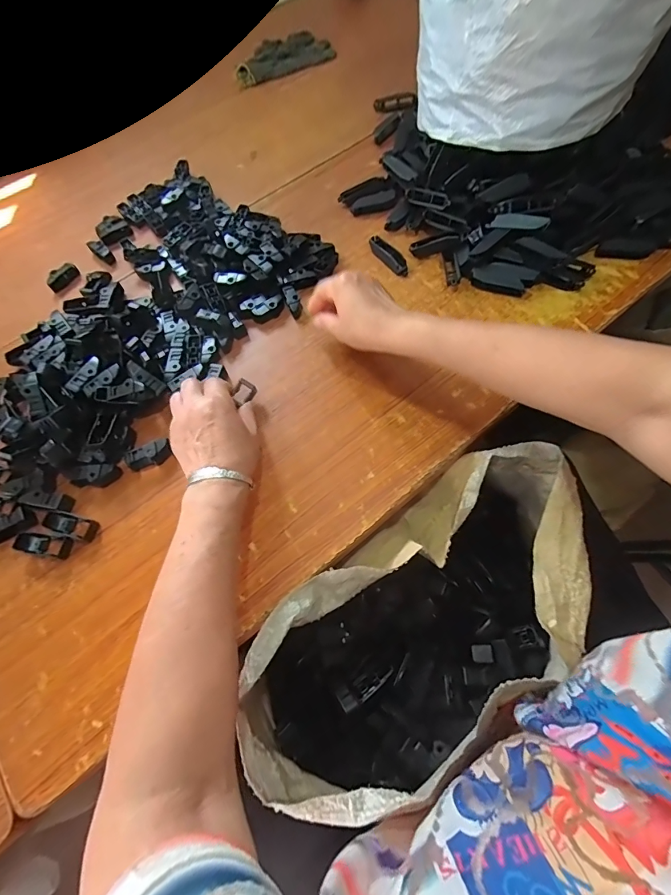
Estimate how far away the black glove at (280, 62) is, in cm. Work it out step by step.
Edges: (236, 71), (331, 43)
Physical size ≈ 19.1 cm
Size in pixels = sqrt((331 - 236)^2 + (71 - 43)^2) = 99 px
Focal length ≈ 400 px
Depth = focal length * physical size / size in pixels = 400 * 19.1 / 99 = 77.2 cm
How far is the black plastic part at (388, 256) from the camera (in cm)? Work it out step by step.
Edges: (369, 238), (408, 274)
Physical size ≈ 7.4 cm
Size in pixels = sqrt((408 - 369)^2 + (274 - 238)^2) = 53 px
Depth = focal length * physical size / size in pixels = 400 * 7.4 / 53 = 55.8 cm
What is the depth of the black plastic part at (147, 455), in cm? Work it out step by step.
Edges: (124, 463), (170, 446)
Physical size ≈ 5.5 cm
Size in pixels = sqrt((170 - 124)^2 + (463 - 446)^2) = 49 px
Depth = focal length * physical size / size in pixels = 400 * 5.5 / 49 = 44.9 cm
